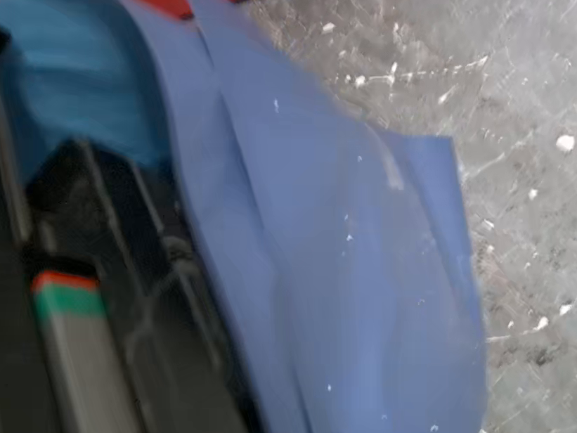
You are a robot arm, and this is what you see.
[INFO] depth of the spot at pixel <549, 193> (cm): 22.4
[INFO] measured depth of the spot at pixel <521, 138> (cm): 23.1
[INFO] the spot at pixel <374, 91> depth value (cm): 26.6
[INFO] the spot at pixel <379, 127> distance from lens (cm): 26.3
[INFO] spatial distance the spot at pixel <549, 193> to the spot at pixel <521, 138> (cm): 3.0
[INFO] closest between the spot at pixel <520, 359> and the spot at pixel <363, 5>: spot at pixel <520, 359>
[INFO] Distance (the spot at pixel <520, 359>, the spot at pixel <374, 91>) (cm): 15.5
